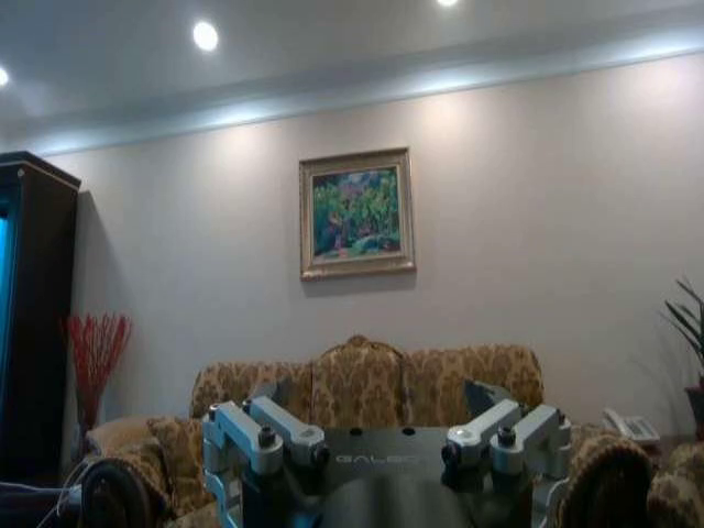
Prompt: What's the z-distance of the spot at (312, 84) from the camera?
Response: 2.68 m

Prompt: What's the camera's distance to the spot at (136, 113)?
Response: 2.87 m

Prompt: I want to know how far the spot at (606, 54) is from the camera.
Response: 2.40 m

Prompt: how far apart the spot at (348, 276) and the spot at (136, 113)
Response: 2.01 m

